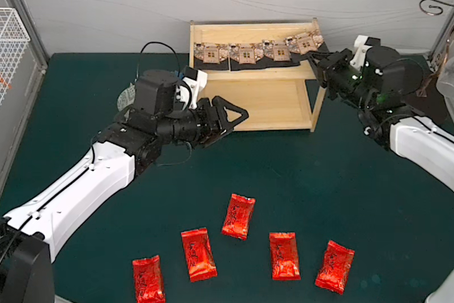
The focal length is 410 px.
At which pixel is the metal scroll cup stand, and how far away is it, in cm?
(431, 7), 87.7 cm
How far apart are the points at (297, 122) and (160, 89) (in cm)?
51.3
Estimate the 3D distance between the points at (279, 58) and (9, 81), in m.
0.550
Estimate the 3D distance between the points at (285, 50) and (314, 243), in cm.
42.1
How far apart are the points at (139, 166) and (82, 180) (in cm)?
9.6
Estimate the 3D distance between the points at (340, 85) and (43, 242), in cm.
56.9
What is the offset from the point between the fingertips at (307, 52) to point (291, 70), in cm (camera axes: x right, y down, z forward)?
-3.1, 3.7, 2.5
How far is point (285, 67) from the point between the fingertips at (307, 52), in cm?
5.9
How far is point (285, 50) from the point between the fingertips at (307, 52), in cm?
6.9
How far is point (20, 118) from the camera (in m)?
1.154
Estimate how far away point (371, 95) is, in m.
0.711
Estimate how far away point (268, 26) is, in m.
1.014
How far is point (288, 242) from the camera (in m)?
0.864
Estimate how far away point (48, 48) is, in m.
1.245
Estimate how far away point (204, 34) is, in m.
0.996
